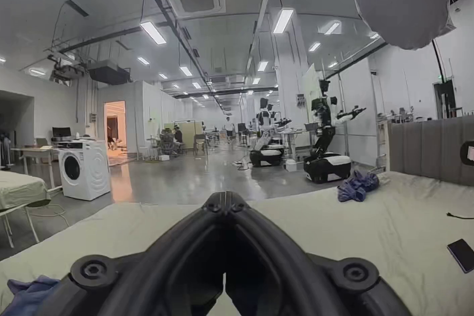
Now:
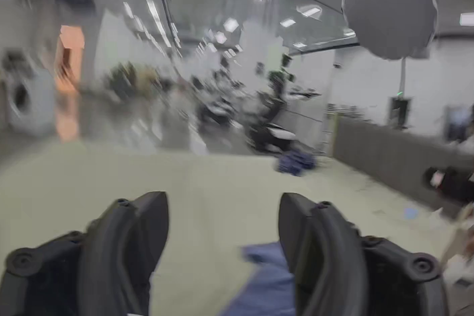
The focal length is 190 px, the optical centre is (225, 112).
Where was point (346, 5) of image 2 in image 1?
[362, 10]
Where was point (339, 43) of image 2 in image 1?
[368, 50]
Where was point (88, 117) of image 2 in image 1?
[142, 180]
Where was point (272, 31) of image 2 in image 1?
[303, 60]
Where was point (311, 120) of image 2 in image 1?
[364, 137]
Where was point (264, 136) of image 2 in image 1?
[322, 167]
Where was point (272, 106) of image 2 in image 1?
[321, 134]
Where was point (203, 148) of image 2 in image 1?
[261, 193]
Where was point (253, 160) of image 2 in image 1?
[314, 196]
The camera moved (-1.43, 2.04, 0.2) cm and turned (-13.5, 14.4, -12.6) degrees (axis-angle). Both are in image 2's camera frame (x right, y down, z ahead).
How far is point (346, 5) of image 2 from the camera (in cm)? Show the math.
Same point in image 1: (362, 10)
Lens distortion: too large to triangulate
Depth by eye ≈ 123.8 cm
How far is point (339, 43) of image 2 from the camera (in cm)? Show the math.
Same point in image 1: (368, 50)
Lens distortion: too large to triangulate
Depth by eye ≈ 842.3 cm
